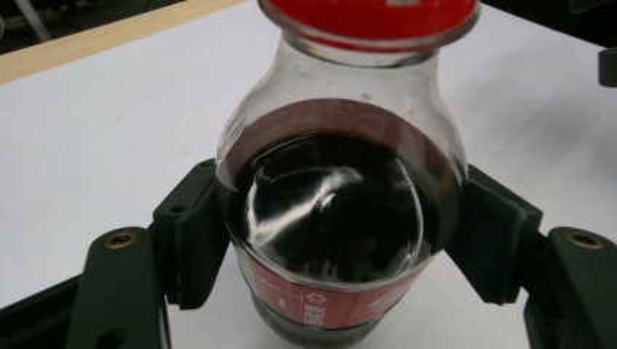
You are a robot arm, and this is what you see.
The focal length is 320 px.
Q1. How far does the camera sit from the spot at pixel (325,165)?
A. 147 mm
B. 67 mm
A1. B

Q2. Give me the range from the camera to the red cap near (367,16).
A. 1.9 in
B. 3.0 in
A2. A

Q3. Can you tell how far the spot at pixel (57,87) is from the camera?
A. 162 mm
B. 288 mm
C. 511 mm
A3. B

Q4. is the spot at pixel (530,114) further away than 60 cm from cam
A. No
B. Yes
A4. A

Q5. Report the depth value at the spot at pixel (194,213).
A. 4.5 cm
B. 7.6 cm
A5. B

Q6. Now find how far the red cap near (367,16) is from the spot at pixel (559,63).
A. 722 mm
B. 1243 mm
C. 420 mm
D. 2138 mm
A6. C

